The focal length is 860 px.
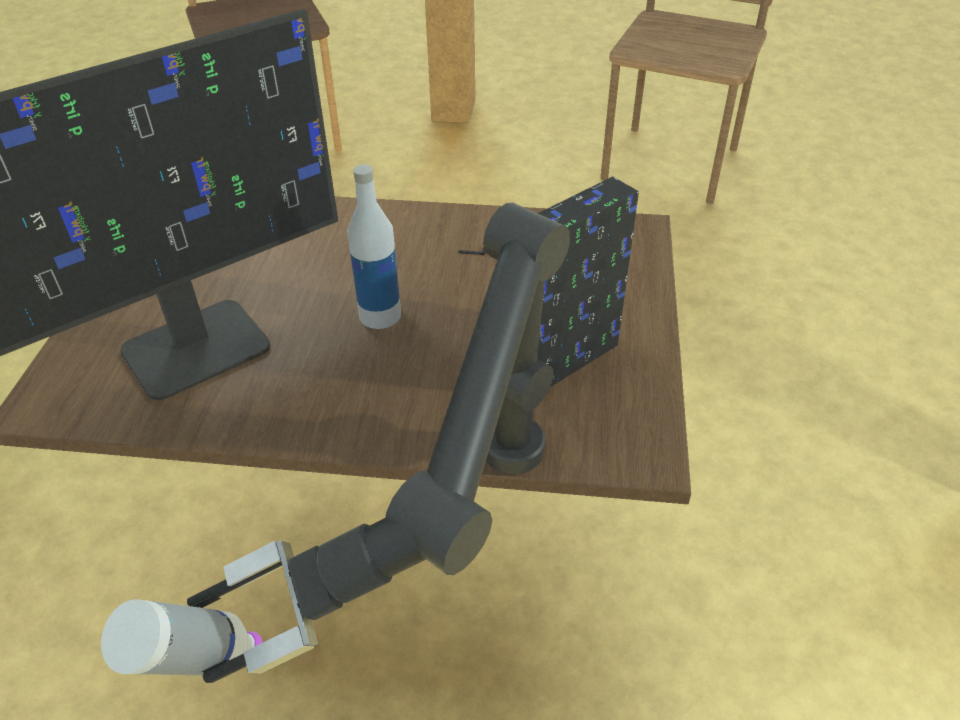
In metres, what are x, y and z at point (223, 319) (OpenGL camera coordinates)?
(-0.459, 0.072, -1.533)

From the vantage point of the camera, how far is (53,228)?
121.3cm

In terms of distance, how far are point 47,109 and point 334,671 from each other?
1.17 meters

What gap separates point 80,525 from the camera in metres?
2.00

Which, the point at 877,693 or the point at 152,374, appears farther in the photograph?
the point at 877,693

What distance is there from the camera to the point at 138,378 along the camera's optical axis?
4.682 feet

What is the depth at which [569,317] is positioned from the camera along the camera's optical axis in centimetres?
133.6

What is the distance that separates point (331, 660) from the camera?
69.11 inches

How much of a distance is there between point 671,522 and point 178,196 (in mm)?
1299

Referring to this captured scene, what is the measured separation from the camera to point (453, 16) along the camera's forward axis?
10.093 ft

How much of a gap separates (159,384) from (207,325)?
154 millimetres

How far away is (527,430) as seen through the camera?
125.4cm

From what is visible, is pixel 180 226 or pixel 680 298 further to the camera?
pixel 680 298

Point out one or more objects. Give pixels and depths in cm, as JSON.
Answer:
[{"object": "bottle", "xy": [373, 256], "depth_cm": 141.5}]

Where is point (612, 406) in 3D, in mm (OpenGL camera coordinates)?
(214, -75, -1383)

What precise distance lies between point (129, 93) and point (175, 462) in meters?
1.18

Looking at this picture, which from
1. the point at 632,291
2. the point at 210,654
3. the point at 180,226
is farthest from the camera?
the point at 632,291

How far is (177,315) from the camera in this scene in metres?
1.44
